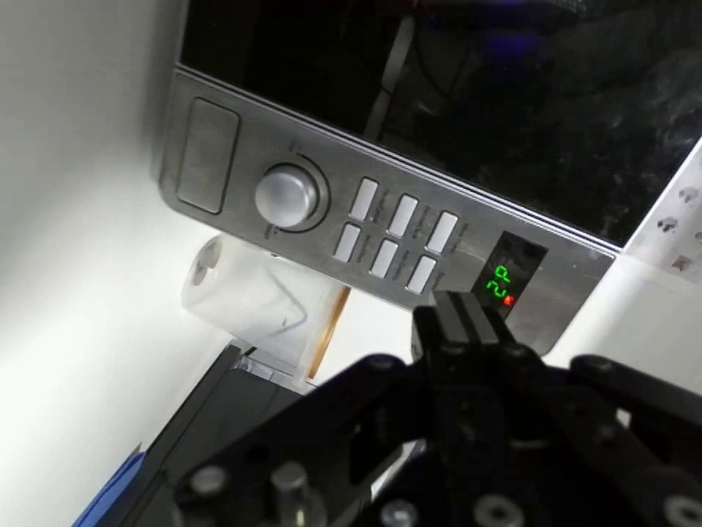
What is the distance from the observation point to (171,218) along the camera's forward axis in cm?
37.2

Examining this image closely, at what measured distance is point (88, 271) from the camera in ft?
0.976

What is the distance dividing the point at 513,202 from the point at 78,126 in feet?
0.655

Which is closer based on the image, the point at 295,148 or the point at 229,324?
the point at 295,148

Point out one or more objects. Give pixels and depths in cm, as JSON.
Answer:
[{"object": "display", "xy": [518, 263], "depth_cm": 26.5}]

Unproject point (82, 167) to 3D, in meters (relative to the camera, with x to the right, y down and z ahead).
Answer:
(-0.125, -0.045, 0.255)

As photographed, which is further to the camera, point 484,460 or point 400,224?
point 400,224

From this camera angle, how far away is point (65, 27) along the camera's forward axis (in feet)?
0.683

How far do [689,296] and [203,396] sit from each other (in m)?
0.603

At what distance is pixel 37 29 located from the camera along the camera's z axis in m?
0.196

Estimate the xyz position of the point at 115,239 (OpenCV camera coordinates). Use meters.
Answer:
(-0.134, -0.014, 0.311)

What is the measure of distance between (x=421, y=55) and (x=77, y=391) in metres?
0.288

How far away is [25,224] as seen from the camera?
9.14 inches

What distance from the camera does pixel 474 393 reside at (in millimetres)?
104

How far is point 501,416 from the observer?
9.7 centimetres

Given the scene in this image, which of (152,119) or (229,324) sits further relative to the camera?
(229,324)

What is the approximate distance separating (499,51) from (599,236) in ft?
0.319

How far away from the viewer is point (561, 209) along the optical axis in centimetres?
24.8
